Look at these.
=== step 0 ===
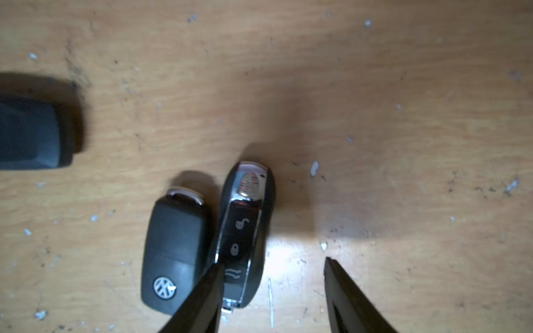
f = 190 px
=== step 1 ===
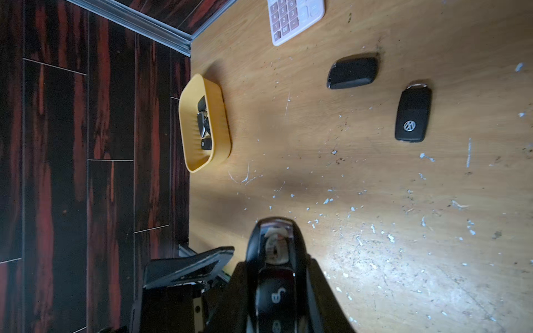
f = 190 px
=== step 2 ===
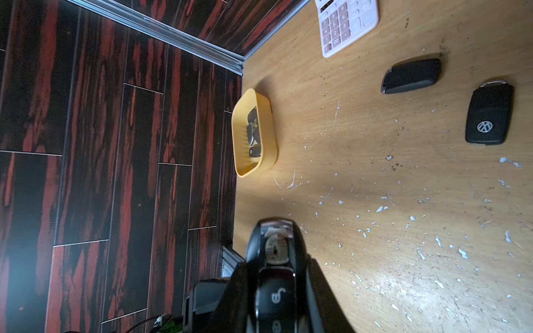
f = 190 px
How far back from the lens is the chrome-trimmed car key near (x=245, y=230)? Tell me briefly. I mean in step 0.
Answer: That's 3.5 inches.
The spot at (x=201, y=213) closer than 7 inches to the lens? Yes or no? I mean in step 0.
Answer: Yes.
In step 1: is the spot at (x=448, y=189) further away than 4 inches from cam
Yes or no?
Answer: Yes.
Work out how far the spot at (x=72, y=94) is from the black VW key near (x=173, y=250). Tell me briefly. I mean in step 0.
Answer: Estimated: 3.9 inches.
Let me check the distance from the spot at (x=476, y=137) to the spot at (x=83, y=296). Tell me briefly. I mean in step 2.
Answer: 36.3 inches
